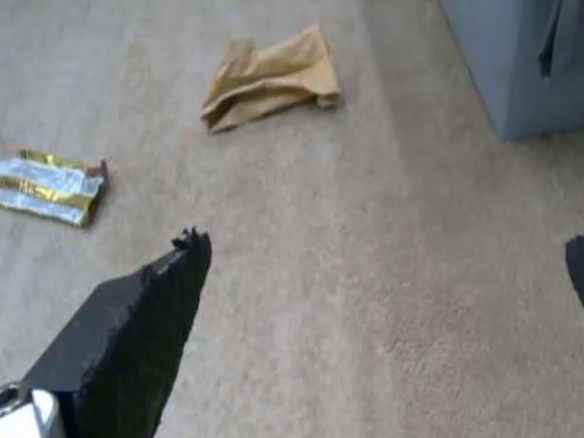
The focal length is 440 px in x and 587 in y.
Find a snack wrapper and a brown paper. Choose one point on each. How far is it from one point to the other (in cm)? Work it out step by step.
Snack wrapper: at (43, 185), depth ≈ 55.7 cm
Brown paper: at (256, 84), depth ≈ 56.4 cm
Gap in the image plane ≈ 28.9 cm
Depth gap = 56.4 − 55.7 = 0.7 cm
Straight-line distance = √(gap in the image plane² + depth gap²) = √(28.9² + 0.7²) = 28.9 cm
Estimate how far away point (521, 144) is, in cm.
51.7
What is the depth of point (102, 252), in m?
0.495
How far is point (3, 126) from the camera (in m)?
0.646
